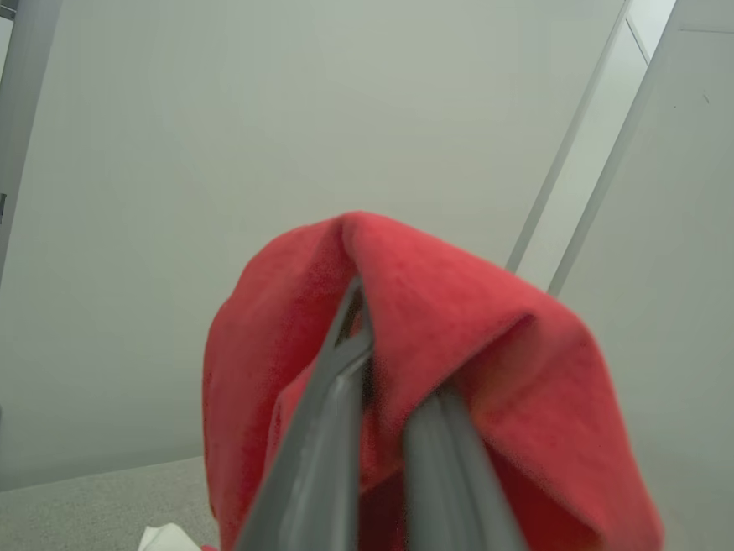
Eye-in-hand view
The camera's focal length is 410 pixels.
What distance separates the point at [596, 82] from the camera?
0.907 m from the camera.
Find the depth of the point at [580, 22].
Around 0.883 m.
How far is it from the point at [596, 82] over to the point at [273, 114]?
My estimate is 0.778 m.
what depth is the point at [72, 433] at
The camera is 0.586 m from the point at [72, 433].
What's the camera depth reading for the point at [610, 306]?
It's roughly 0.848 m from the lens.
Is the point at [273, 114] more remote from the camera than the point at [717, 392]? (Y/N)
N
